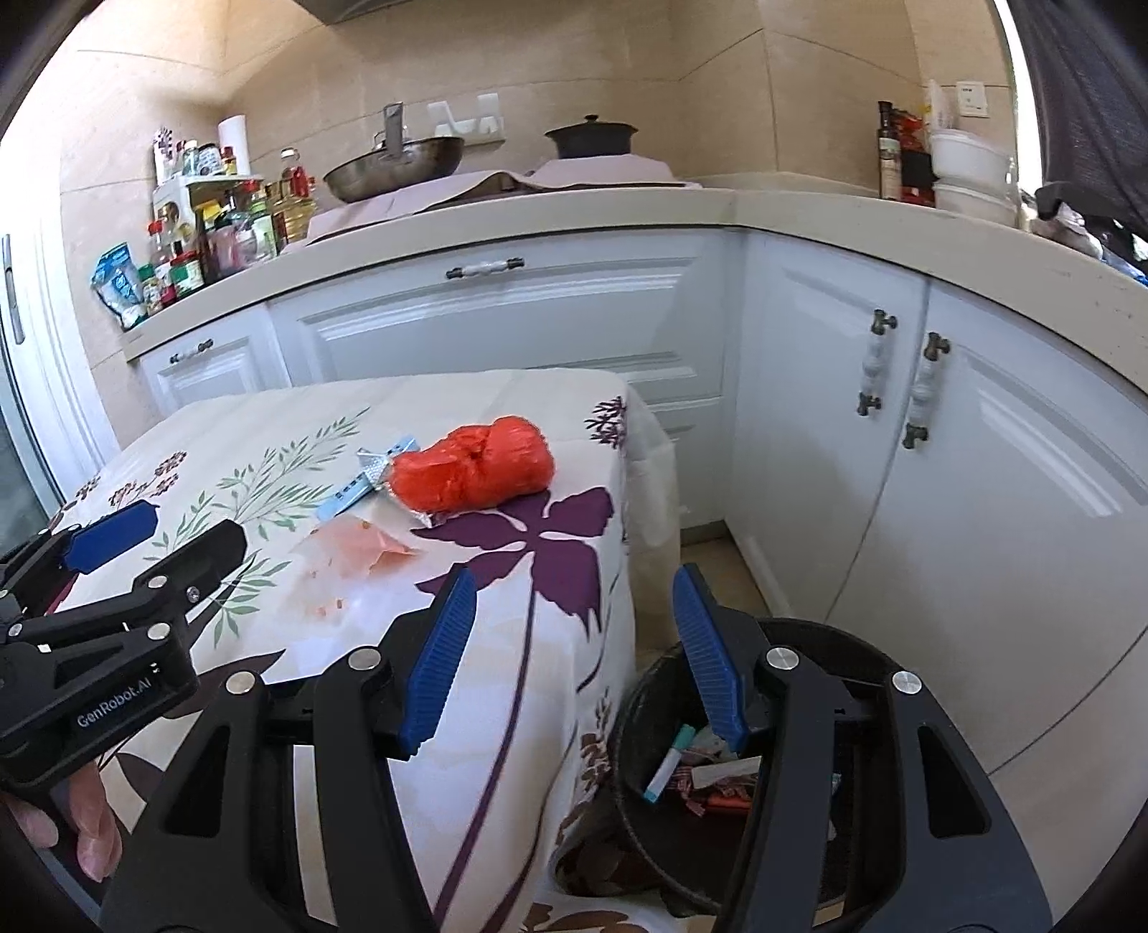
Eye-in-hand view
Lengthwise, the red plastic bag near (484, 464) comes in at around 8.6 cm.
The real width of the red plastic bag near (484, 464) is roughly 4.7 cm.
